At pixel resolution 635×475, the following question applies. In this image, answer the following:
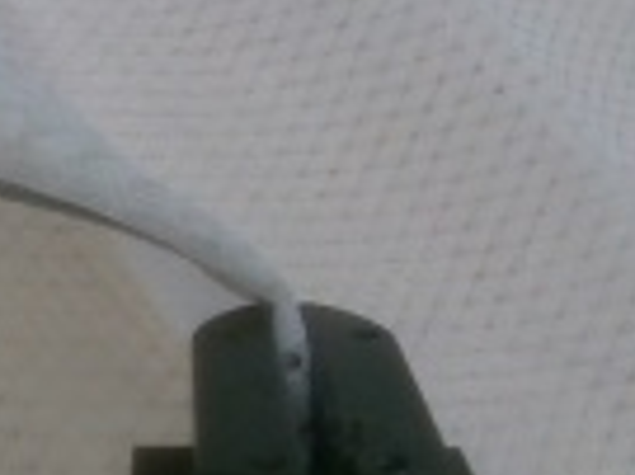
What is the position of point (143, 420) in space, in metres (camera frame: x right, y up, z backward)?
(-0.032, -0.033, -0.181)

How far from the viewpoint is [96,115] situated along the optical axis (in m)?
0.21

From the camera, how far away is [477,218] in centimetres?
23.1

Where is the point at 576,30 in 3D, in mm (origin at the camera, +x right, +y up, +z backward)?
(67, 54, -287)

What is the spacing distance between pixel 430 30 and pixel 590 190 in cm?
5.0

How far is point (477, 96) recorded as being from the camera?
236 mm

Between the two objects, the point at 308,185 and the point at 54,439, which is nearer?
the point at 54,439

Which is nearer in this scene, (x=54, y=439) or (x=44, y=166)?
(x=44, y=166)

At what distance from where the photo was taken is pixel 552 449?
21.3cm

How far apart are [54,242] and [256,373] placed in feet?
0.36

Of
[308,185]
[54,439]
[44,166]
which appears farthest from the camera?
[308,185]

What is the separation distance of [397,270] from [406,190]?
0.02 meters

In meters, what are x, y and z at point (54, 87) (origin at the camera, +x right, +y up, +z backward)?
(-0.055, 0.031, -0.212)

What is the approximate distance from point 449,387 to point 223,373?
0.12m

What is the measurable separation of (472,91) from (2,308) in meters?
0.12

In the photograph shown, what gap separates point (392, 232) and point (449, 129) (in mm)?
27

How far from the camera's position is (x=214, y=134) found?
224 millimetres

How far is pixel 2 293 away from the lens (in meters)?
0.18

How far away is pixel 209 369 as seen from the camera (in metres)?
0.09

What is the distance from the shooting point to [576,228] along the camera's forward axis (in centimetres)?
23.1

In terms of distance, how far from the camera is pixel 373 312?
0.21m

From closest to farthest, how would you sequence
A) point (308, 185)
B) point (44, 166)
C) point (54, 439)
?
point (44, 166), point (54, 439), point (308, 185)
